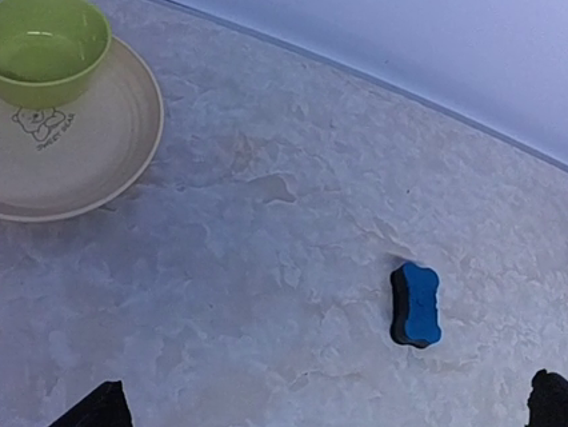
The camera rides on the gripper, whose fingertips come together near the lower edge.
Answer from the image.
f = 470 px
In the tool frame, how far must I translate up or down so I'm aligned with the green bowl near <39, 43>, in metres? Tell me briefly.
Move 0.040 metres up.
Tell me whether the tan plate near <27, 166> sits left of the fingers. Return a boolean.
true
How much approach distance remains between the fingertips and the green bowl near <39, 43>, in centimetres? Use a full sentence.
For the fingertips to be even with the green bowl near <39, 43>, the arm must advance 29.0 centimetres.
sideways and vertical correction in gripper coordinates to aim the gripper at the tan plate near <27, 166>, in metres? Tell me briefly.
Move 0.215 metres to the left and 0.035 metres down.
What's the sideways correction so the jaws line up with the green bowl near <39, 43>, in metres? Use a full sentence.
The left/right gap between the gripper fingers and the green bowl near <39, 43> measures 0.239 metres to the left.
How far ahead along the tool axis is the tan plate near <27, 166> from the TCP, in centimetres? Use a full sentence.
To be level with the tan plate near <27, 166>, the gripper must still advance 20.7 centimetres.
